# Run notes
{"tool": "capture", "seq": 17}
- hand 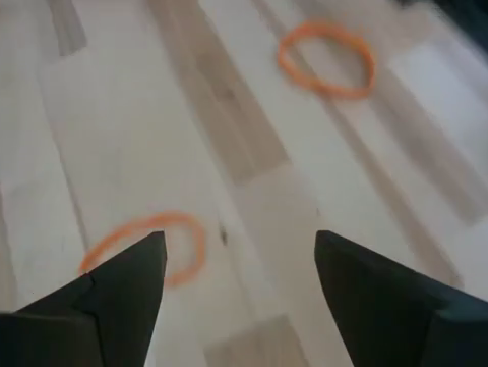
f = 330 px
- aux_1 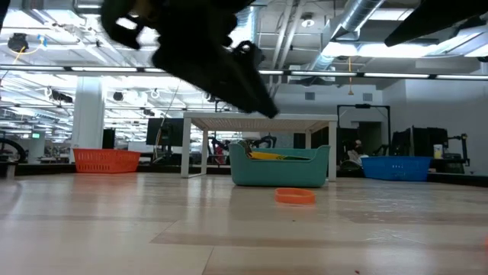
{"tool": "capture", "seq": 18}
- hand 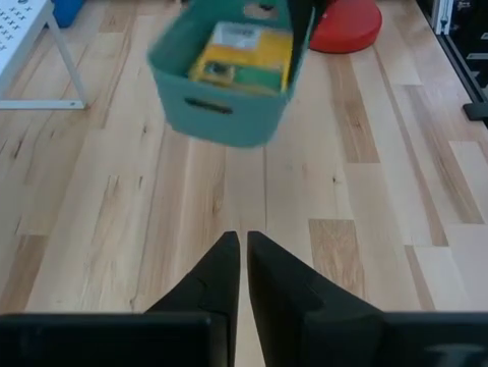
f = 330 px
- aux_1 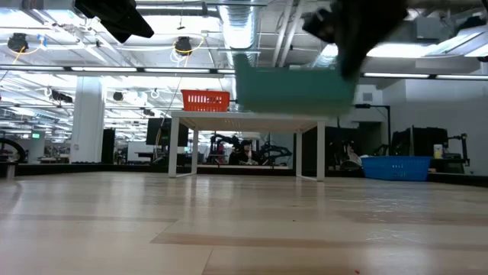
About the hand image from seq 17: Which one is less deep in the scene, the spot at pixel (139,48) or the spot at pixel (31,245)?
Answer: the spot at pixel (31,245)
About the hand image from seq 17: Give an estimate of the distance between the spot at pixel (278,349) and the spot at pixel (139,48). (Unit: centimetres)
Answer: 21.8 cm
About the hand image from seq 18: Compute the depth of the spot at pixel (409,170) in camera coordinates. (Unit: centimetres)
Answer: 38.9 cm
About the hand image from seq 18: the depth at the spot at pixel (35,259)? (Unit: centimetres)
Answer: 30.5 cm
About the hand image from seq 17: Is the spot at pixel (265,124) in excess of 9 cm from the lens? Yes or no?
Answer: yes
